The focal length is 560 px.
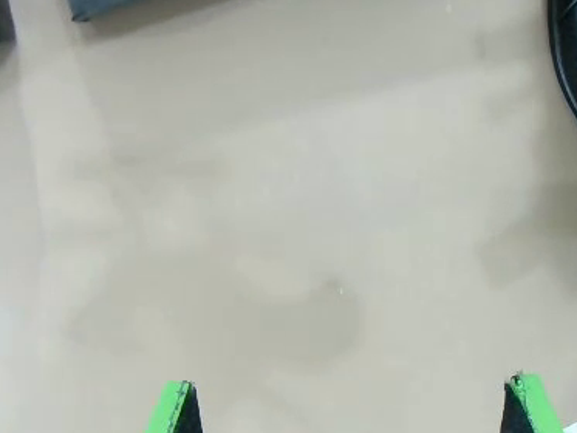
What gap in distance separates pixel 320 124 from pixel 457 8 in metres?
0.104

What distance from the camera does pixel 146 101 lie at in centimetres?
28.6

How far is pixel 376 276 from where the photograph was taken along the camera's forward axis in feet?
0.998

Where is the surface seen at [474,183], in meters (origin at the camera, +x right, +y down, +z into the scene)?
(0.104, -0.019, 0.303)

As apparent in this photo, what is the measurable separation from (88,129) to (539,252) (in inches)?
10.49

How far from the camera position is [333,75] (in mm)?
292

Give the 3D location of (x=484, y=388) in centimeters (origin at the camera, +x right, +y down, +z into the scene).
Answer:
(11.9, 10.6, 31.6)

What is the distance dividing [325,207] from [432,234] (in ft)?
0.204

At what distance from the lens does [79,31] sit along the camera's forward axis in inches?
11.01

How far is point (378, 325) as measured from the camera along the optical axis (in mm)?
307

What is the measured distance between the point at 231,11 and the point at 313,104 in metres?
0.067

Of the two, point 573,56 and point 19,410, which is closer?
point 573,56

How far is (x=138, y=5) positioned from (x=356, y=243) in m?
0.176

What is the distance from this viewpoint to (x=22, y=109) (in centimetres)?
28.2

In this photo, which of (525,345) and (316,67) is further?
(525,345)

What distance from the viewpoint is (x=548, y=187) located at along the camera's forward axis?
1.005 feet

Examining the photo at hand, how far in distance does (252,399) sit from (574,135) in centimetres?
24.7

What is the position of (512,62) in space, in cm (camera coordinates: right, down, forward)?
(12.8, -9.0, 29.7)

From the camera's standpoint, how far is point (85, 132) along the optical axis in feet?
0.938

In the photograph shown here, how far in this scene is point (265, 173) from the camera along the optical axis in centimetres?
29.5
